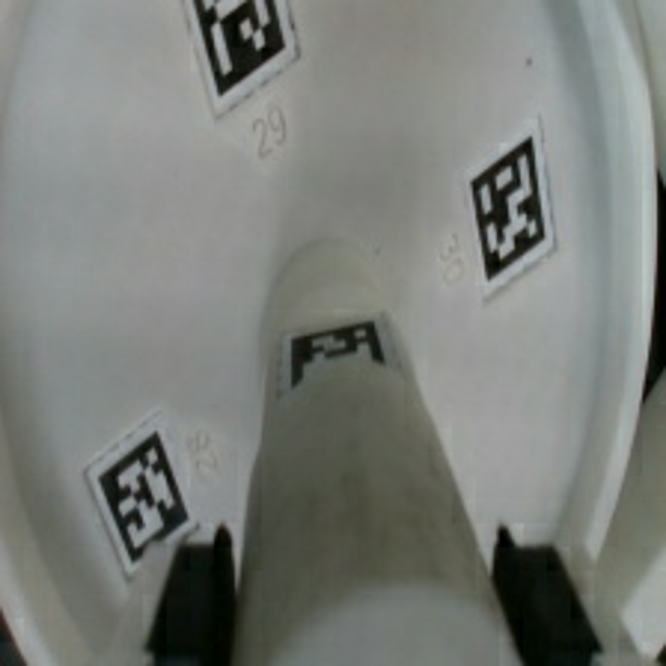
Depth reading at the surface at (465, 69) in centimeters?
13.8 cm
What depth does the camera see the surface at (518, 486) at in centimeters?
16.9 cm
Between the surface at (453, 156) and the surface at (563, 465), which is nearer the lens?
the surface at (453, 156)
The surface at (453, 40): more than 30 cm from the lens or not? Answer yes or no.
no
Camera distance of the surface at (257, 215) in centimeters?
13.7 cm
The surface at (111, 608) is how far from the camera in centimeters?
15.4 cm
